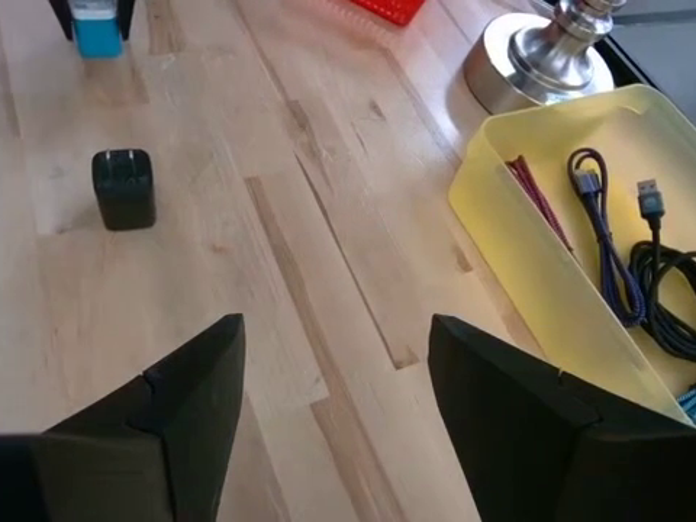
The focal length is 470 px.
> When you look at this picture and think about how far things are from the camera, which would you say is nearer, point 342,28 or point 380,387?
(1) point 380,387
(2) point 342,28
(1) point 380,387
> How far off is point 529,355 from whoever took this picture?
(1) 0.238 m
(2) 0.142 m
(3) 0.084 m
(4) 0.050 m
(3) 0.084 m
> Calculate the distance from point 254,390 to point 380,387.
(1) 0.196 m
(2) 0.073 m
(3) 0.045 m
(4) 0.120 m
(2) 0.073 m
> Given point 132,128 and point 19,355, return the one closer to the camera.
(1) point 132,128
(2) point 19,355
(2) point 19,355
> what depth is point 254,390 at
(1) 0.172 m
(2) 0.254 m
(2) 0.254 m
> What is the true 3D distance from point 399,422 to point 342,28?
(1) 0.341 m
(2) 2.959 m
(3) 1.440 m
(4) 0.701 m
(1) 0.341 m
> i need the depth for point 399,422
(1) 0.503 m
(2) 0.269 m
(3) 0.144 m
(2) 0.269 m
